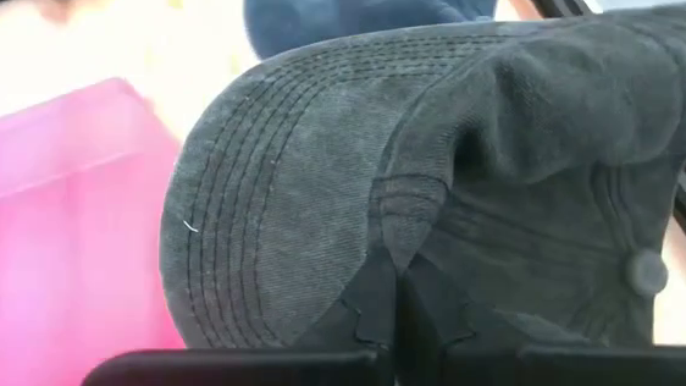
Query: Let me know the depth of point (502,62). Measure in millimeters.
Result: Maybe 118 millimeters.
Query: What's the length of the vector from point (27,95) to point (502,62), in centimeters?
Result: About 42.8 centimeters.
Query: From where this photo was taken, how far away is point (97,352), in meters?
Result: About 0.266 meters from the camera.
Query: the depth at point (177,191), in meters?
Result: Point (177,191) sits about 0.129 meters away.
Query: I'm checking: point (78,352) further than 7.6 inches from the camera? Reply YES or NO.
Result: YES
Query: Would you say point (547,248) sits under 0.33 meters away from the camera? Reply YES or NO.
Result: YES
